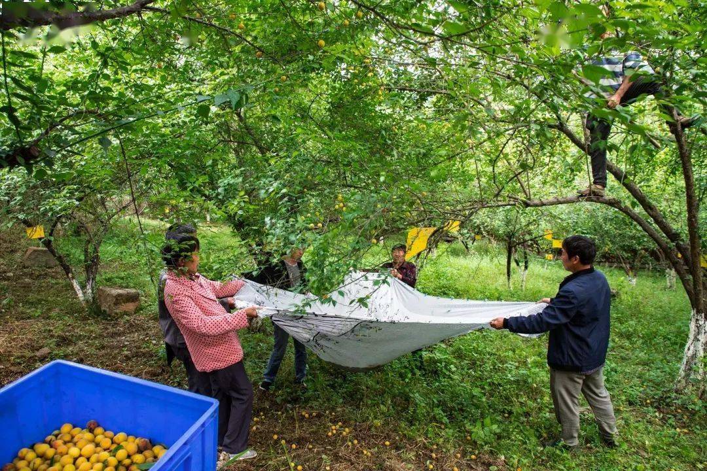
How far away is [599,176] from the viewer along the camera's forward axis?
3.14 metres

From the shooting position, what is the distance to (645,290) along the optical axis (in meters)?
8.64

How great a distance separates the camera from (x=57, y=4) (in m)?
1.24

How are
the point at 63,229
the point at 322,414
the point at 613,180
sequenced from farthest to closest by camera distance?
the point at 613,180, the point at 63,229, the point at 322,414

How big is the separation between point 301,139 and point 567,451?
2.90m

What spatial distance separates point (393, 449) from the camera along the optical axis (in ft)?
9.07

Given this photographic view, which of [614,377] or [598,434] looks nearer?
[598,434]

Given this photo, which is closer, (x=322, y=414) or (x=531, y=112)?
(x=531, y=112)

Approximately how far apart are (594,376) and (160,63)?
12.5 ft

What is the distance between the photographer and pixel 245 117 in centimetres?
359

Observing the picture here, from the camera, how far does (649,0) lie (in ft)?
6.20

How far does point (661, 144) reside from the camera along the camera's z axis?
340cm

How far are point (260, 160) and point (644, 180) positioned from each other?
4.79 metres

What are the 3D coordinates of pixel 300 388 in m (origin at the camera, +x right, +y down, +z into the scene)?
(-0.45, 1.31, 3.44)

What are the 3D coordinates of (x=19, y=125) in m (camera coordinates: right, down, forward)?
(-0.96, -0.32, 1.16)

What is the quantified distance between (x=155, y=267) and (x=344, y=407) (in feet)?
5.96

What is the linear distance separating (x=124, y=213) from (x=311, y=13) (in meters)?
2.08

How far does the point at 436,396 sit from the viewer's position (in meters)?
3.42

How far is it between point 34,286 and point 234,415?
5.67 m

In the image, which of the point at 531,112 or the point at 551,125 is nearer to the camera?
the point at 531,112

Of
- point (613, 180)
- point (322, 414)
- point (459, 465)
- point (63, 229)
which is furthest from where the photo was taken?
point (613, 180)

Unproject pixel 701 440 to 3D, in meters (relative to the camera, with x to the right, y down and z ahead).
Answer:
(2.62, 1.54, 3.03)

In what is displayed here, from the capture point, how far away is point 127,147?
2717 mm
